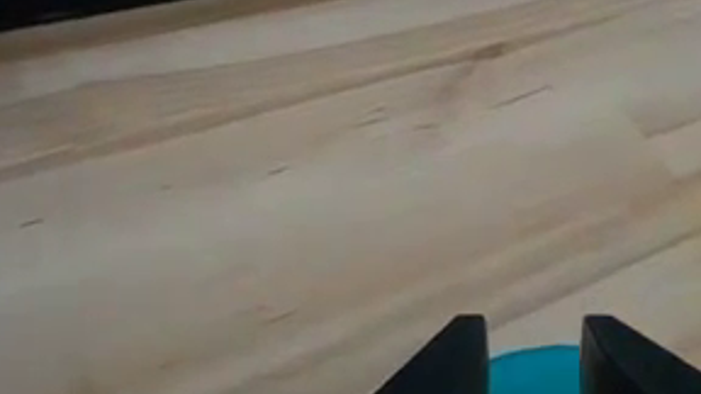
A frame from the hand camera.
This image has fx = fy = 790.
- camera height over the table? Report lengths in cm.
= 22.5
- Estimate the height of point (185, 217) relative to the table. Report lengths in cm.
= 0.0
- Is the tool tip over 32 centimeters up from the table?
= no
